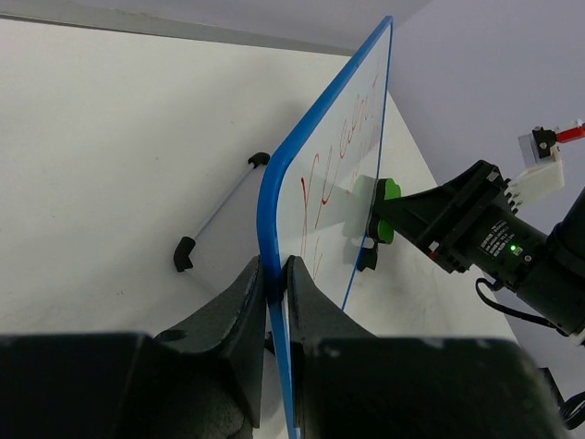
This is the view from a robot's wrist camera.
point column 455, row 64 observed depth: 65.3 centimetres.
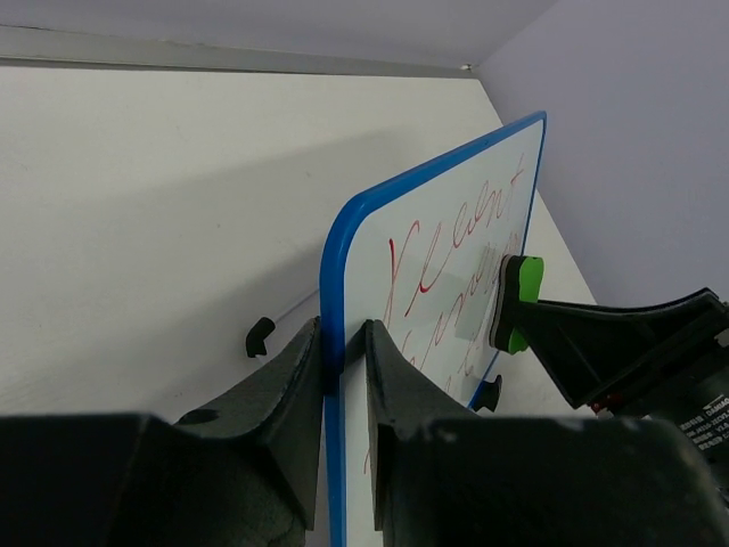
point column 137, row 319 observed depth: 22.9 centimetres.
